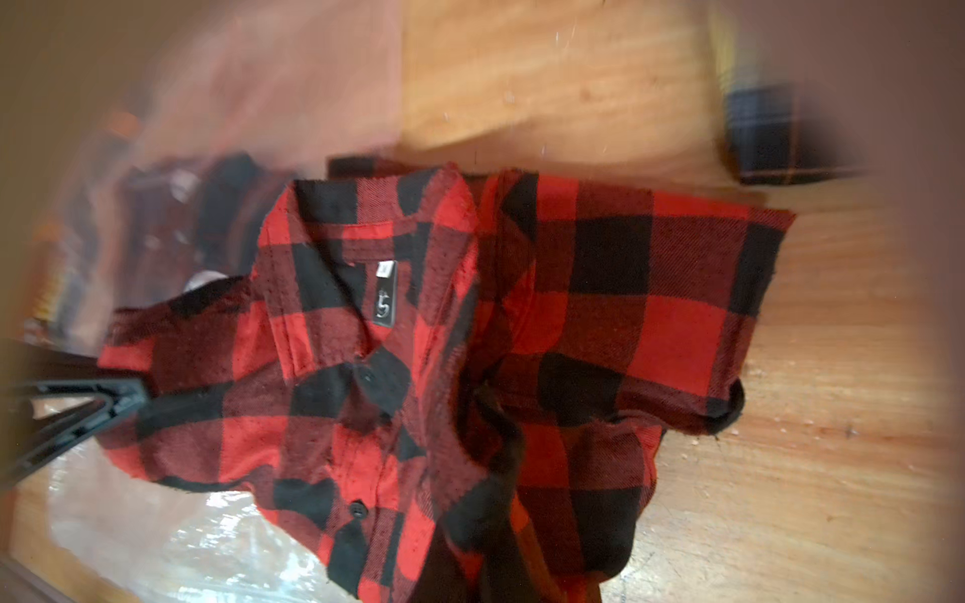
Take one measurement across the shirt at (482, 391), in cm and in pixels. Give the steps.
Physical span ≈ 30.8 cm
Opposite edges: (110, 335), (722, 428)
Span in the image = √((722 - 110)² + (428 - 335)²) = 619 px
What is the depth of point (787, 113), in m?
0.159
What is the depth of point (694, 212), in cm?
17.0
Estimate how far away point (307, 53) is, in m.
0.337
